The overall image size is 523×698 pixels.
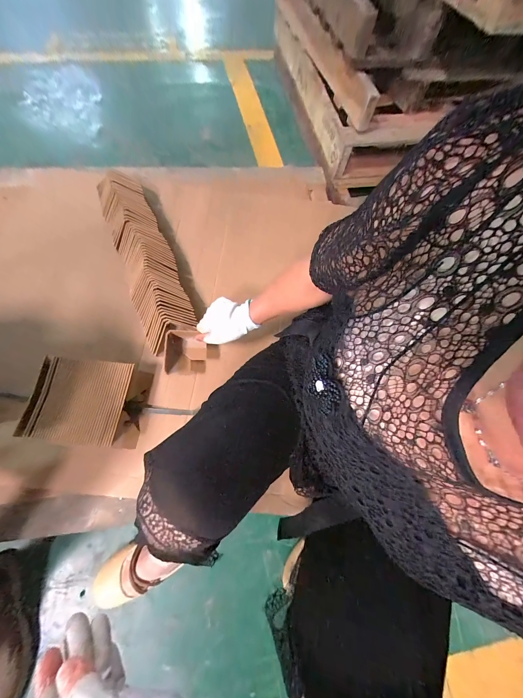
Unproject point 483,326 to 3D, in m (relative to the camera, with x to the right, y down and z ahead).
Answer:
(0.127, -0.013, 0.147)

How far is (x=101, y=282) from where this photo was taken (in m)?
0.702

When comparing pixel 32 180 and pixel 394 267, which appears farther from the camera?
pixel 32 180

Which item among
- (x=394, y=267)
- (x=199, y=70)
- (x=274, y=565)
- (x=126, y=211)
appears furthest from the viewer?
(x=199, y=70)

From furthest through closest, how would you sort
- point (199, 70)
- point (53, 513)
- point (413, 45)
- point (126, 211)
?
point (199, 70) > point (413, 45) > point (126, 211) > point (53, 513)

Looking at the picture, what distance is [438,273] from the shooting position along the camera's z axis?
0.149m

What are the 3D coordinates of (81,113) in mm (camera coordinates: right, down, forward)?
(-902, -1177, 1279)

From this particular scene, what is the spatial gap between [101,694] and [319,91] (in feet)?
5.516

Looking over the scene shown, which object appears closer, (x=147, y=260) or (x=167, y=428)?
(x=167, y=428)

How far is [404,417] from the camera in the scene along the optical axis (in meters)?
0.170

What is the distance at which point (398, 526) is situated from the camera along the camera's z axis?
210mm

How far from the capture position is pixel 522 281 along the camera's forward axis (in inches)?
5.29

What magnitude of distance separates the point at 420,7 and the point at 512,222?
904 mm

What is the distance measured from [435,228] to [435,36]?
41.78 inches

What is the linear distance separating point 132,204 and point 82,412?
534 mm

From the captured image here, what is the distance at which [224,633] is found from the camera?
0.503m

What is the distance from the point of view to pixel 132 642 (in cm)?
50.2

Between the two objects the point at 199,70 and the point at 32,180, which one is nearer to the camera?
the point at 32,180

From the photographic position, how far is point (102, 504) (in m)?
0.494

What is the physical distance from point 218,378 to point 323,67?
4.571ft

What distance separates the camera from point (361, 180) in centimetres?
96.2

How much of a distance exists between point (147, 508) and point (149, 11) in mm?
2885

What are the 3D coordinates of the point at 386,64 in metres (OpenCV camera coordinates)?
(0.398, -0.909, 0.822)
